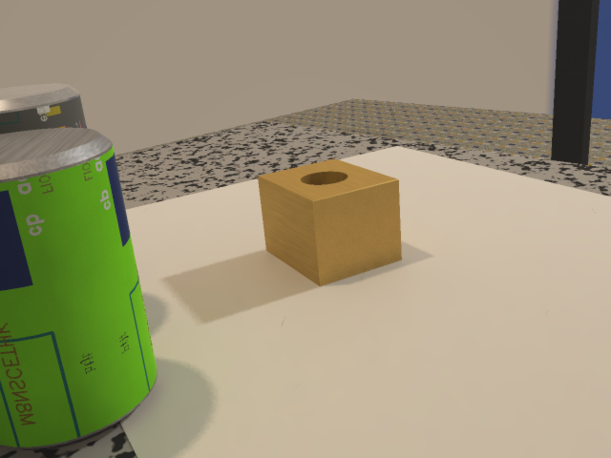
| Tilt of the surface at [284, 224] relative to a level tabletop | 90° |
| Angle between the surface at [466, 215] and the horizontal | 0° |
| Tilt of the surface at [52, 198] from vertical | 0° |
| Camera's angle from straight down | 70° |
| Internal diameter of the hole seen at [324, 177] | 2.8 cm |
